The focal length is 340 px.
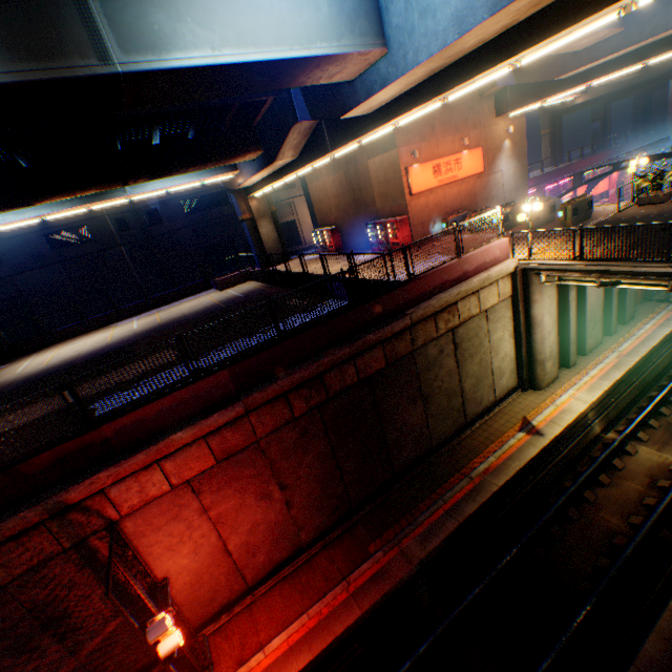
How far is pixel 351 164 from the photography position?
23.4 metres

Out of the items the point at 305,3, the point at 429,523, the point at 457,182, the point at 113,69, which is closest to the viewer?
the point at 113,69

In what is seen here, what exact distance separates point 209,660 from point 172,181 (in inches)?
941

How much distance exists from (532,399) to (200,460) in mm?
13986

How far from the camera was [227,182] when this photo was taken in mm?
26859

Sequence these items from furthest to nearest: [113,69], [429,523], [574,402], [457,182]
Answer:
[457,182], [574,402], [429,523], [113,69]

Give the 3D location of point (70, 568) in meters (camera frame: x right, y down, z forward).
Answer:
(-6.21, 5.45, 7.87)

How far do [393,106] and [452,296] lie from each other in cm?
720

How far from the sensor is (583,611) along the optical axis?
28.8 ft

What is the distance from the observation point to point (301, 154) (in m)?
18.7

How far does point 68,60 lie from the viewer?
6.51 m

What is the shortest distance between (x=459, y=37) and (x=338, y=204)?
19272 millimetres

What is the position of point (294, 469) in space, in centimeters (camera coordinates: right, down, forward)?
(-130, 419, 1051)

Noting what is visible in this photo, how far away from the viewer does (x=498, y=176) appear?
2414cm

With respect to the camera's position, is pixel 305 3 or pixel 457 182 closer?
pixel 305 3

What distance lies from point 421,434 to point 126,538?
9888 millimetres

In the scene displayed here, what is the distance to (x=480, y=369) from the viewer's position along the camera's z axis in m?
14.2

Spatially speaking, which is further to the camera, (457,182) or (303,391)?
(457,182)

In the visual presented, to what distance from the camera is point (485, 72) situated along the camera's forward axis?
9180 mm

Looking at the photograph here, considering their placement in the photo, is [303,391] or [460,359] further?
[460,359]

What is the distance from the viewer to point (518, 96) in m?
21.1

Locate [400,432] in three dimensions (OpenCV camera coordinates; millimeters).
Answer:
(2413, 3590, 12555)

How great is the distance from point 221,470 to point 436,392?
8.21m
